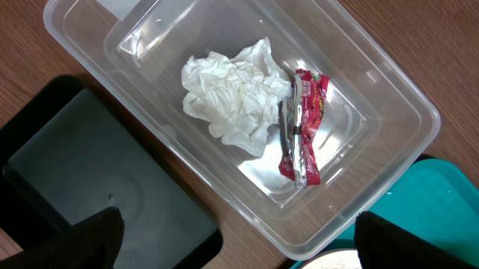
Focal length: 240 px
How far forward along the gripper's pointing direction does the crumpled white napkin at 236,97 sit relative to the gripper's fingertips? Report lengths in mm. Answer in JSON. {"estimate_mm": 185}
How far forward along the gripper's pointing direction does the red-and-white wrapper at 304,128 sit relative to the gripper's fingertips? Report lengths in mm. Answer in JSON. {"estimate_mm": 182}
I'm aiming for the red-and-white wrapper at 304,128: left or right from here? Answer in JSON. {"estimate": "right"}
